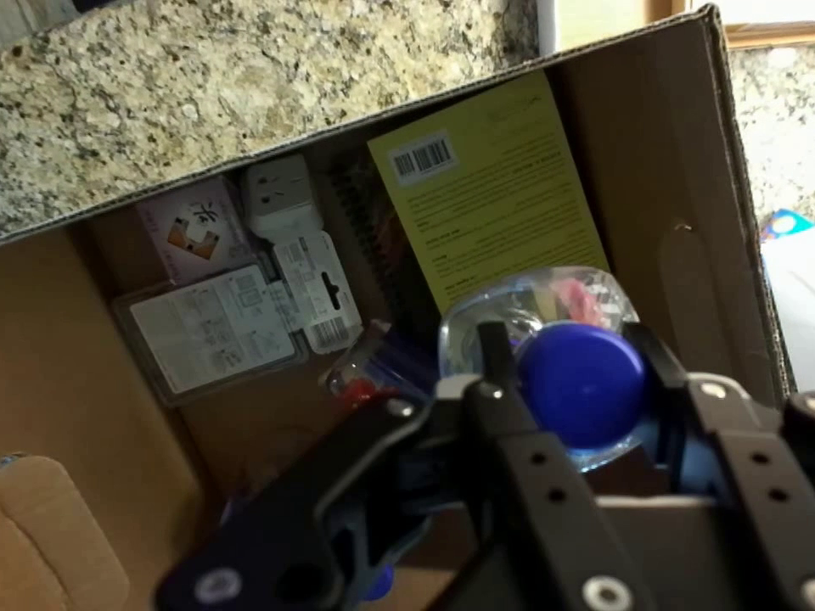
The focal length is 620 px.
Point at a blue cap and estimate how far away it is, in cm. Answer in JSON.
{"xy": [579, 363], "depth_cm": 14.5}
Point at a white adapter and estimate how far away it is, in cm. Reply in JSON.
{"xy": [278, 192], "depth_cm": 44.6}
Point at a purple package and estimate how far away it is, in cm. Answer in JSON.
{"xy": [191, 219], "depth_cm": 42.9}
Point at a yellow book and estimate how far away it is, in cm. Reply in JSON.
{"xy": [477, 170], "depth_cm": 46.9}
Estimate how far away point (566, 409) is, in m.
0.144
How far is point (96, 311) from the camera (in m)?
0.458
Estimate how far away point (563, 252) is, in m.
0.493
